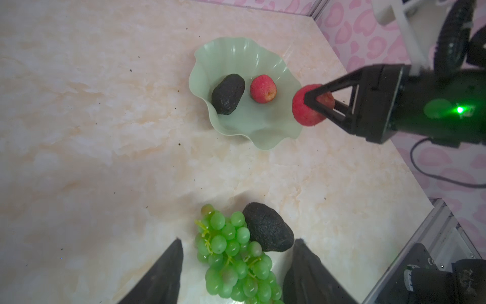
Test item: indicate whether the avocado located at (x=228, y=91) is located left or right of the gripper.
(A) left
(B) right
=> (A)
In the direction the gripper is pointing, how far off is the green bowl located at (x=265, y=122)?
(A) 475 millimeters
(B) 287 millimeters
=> (B)
Is the target, the green bowl, left or right of where the fingers are?
(A) left
(B) right
=> (B)
How far does the camera sit from the avocado located at (x=228, y=91)?
(A) 300 millimeters
(B) 148 millimeters
=> (A)
image from the wrist: is it up or down to get on the avocado located at (x=228, y=91)
(A) up
(B) down
=> (A)
